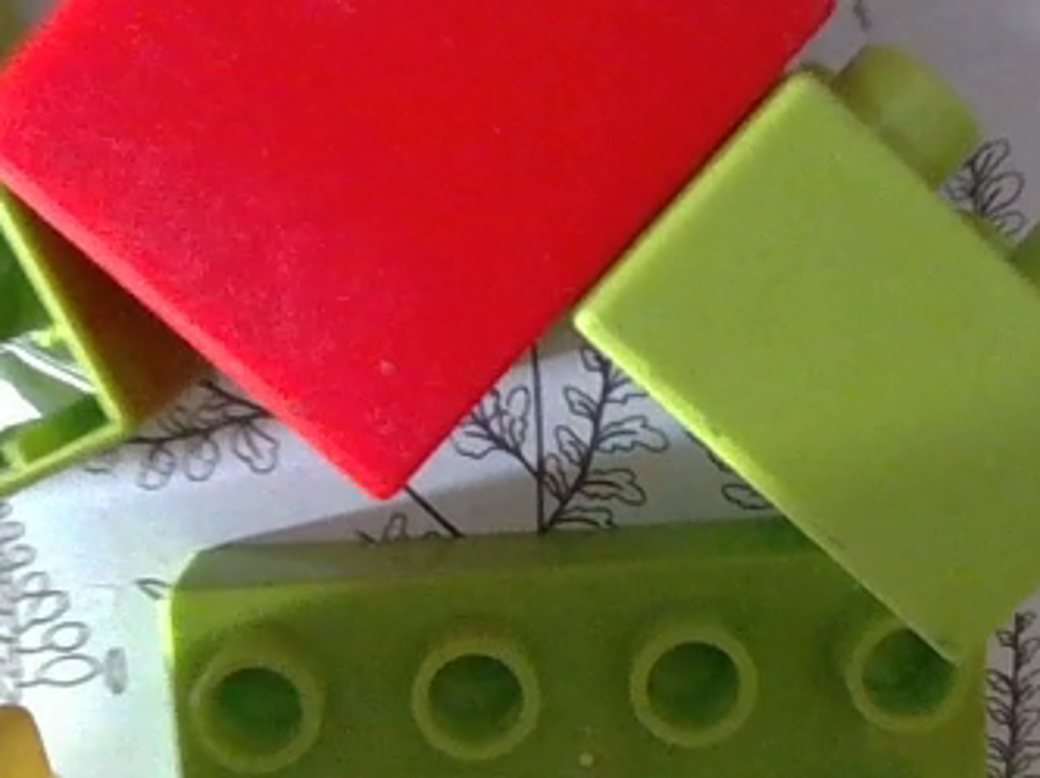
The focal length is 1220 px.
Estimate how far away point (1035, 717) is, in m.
0.105
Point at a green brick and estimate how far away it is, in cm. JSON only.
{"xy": [470, 745], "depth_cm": 8.9}
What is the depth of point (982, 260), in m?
0.069
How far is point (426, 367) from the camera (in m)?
0.068
